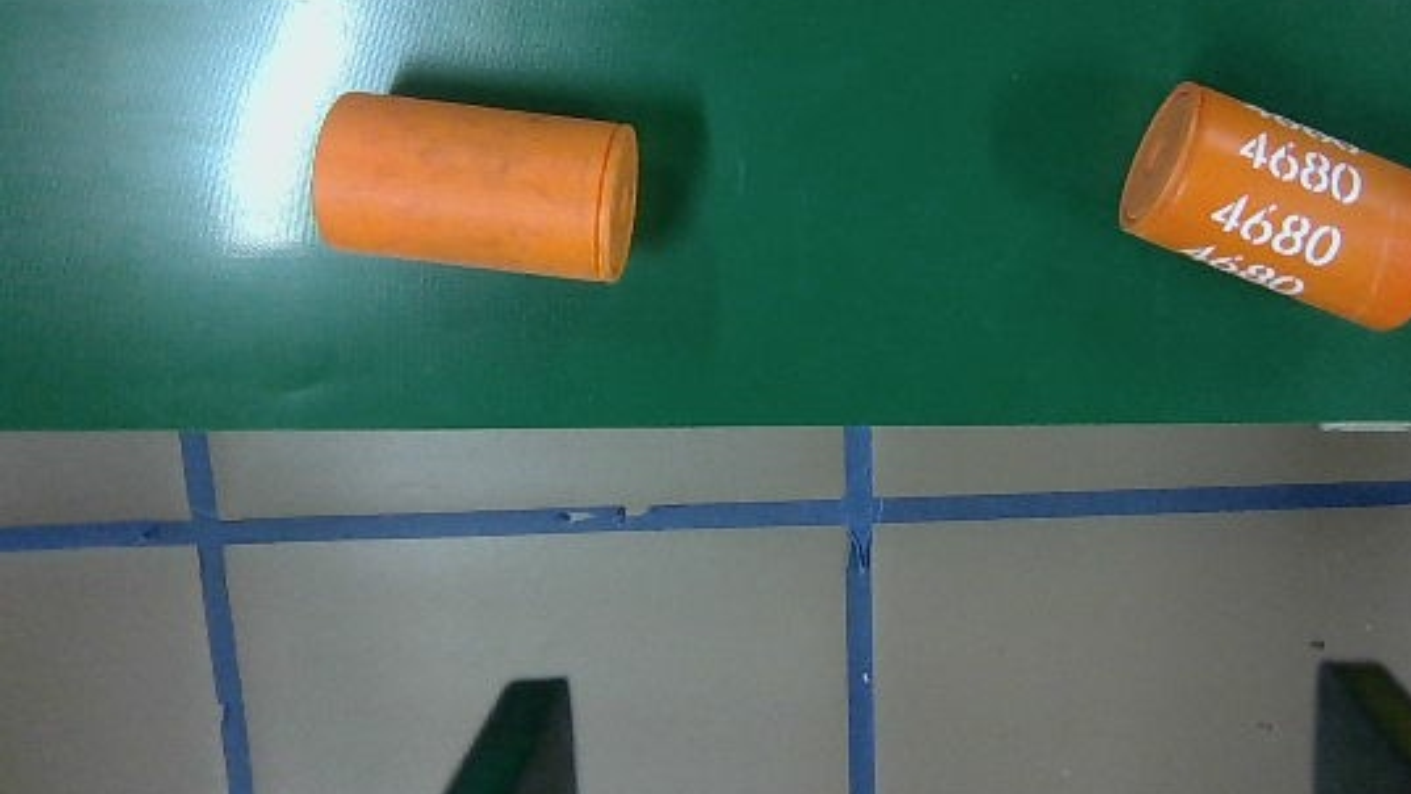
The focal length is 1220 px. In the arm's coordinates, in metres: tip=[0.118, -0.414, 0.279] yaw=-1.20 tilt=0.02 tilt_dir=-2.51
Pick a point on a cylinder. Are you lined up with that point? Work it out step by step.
Cylinder: pixel (1275, 203)
Where the gripper would land: (883, 356)
Gap right in the picture ≈ 0.107 m
Gap up in the picture ≈ 0.048 m
Picture right, in the arm's axes = (cos(yaw), sin(yaw)) = (cos(-1.20), sin(-1.20)) = (0.362, -0.932)
Picture up, in the arm's axes = (-sin(yaw), cos(yaw)) = (0.932, 0.362)
Move = gap right × picture right + gap up × picture up = 0.107 × (0.362, -0.932) + 0.048 × (0.932, 0.362) = (0.083, -0.082) m
New position = tip + move = (0.118, -0.414) + (0.083, -0.082) = (0.201, -0.496) m
Distance to move = √(0.083² + (-0.082)²) = 0.117 m
Lined up (within 0.02 m)? 0.117 ≥ 0.02, so no
